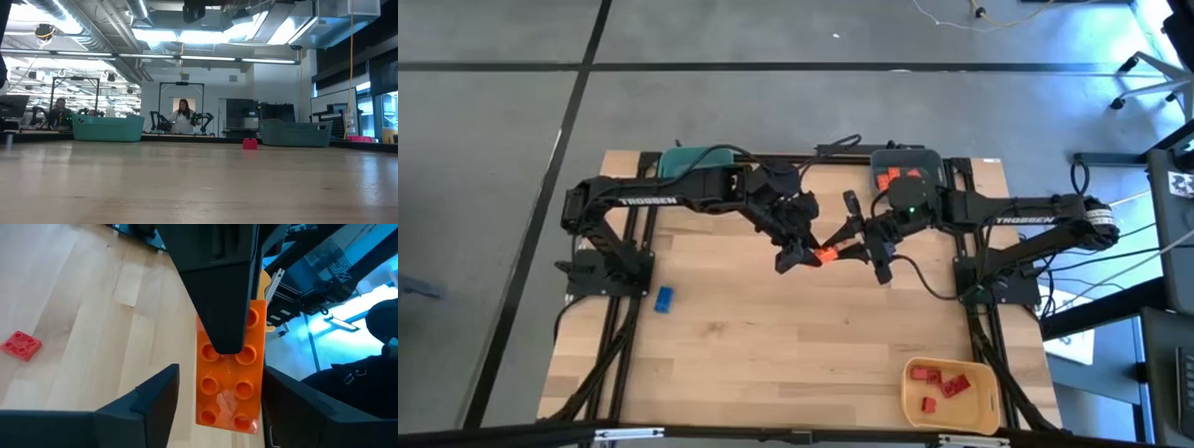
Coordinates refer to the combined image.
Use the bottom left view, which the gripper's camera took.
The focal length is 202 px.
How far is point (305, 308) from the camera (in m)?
0.748
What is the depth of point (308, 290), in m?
0.728
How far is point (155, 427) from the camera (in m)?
0.068
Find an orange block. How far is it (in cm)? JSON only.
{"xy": [230, 373], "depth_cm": 9.5}
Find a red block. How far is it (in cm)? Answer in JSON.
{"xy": [20, 344], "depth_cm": 28.4}
